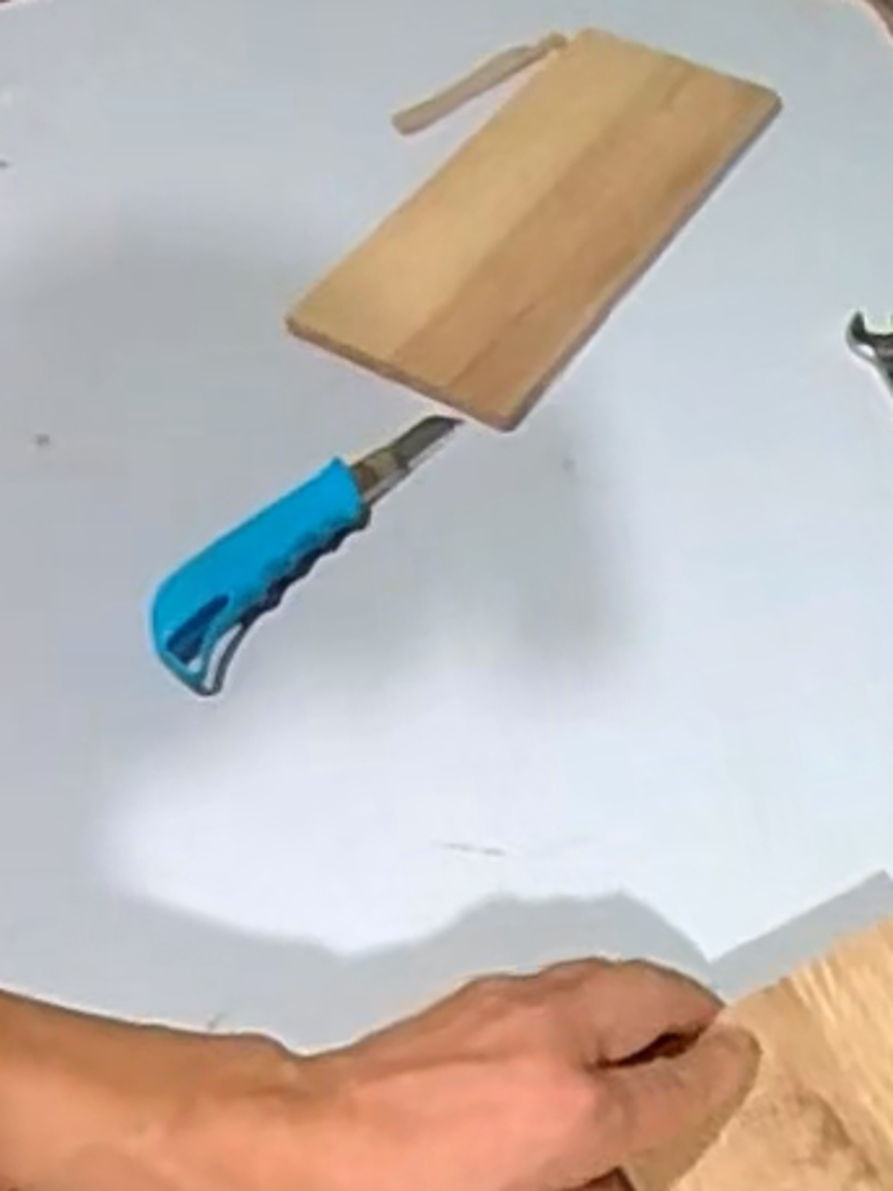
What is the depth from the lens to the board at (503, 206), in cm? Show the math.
Edges: (681, 56), (394, 383)
Physical size parallel to the image plane: about 23.2 cm
Size in pixels = sqrt((681 - 394)^2 + (383 - 56)^2) = 435 px
Focal length: about 1560 px
Distance = focal length * physical size / size in pixels = 1560 * 23.2 / 435 = 83.2 cm
